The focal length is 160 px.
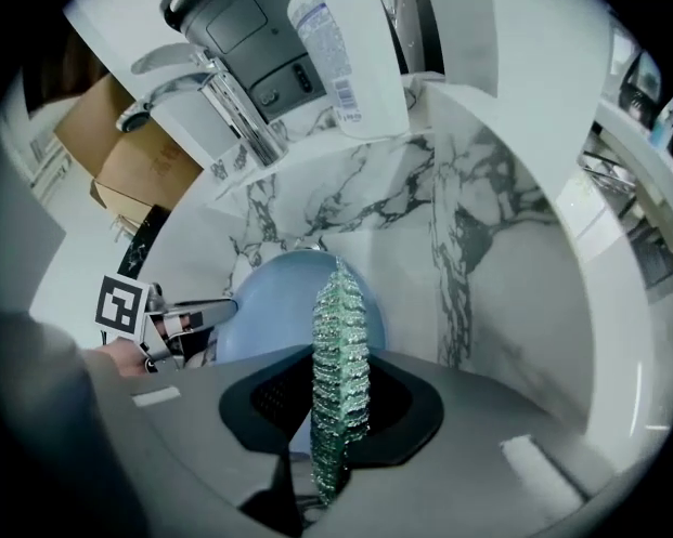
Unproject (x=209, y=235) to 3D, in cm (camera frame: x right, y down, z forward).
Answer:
(-26.4, -6.9, 28.7)

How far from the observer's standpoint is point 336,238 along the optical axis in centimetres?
26.3

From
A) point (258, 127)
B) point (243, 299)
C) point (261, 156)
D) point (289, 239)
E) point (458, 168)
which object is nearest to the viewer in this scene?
point (458, 168)

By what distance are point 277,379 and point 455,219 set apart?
0.14 metres

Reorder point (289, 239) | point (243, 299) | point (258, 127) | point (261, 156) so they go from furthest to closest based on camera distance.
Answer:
point (289, 239) > point (243, 299) > point (261, 156) > point (258, 127)

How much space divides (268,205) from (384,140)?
7.09 inches

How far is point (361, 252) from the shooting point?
0.23 meters

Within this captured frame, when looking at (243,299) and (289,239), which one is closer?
(243,299)

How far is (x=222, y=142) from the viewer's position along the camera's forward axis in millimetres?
473

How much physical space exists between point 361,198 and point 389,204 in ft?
0.12

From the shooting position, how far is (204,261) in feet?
0.92

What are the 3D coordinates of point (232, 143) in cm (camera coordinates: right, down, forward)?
(-43.9, -52.6, 51.3)

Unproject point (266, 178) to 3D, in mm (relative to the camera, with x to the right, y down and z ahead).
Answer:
(-88, -113, 178)

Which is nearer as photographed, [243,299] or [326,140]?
[326,140]

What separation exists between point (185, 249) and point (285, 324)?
0.791 ft

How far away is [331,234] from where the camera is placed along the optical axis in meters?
0.27

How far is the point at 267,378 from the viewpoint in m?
0.06

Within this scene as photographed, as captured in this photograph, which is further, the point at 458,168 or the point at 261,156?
the point at 261,156

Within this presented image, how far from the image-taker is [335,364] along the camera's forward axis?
0.07 meters

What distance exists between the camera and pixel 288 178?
0.577ft

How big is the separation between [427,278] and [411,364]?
13.5 centimetres

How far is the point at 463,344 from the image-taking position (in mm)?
79

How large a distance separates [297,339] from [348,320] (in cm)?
15.3
